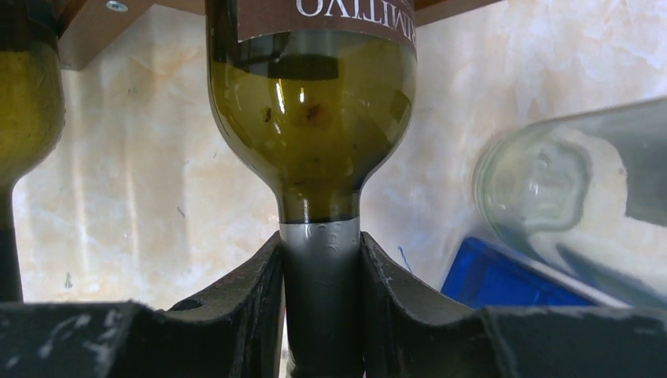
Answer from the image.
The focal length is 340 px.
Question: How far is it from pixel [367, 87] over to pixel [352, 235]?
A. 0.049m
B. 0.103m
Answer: A

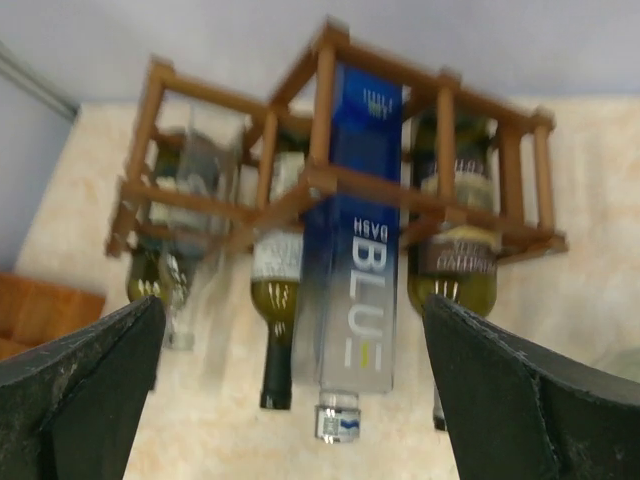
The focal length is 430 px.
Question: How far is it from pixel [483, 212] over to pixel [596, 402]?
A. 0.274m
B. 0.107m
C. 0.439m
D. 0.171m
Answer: A

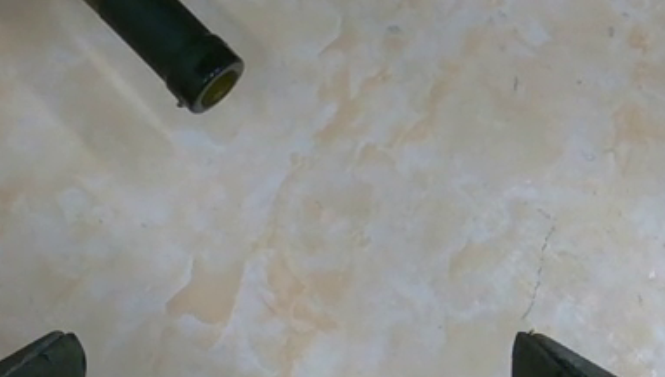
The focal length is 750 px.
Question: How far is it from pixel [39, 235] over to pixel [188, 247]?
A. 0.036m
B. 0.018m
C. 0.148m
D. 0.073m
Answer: D

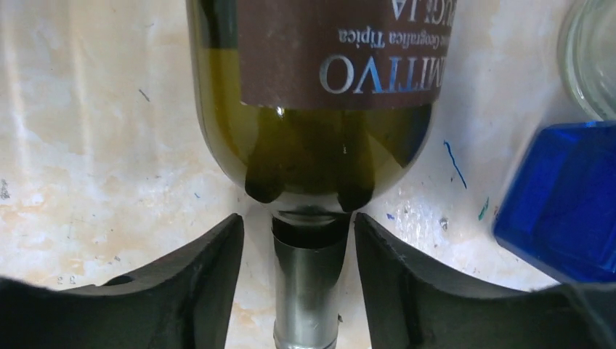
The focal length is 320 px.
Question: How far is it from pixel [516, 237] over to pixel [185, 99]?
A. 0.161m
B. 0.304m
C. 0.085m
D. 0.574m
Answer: A

